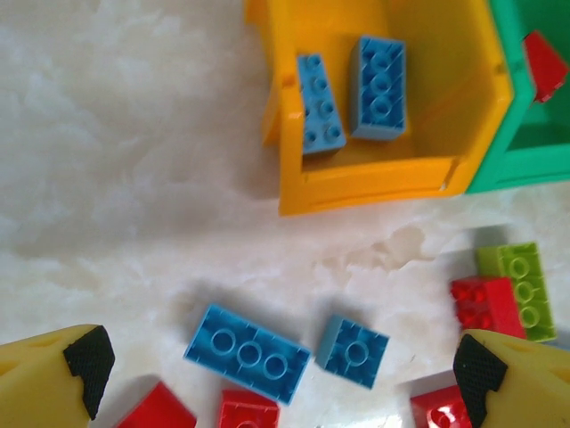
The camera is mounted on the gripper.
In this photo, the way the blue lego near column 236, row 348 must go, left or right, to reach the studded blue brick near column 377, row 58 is right.
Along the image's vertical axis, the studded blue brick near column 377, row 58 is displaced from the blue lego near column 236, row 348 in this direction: up.
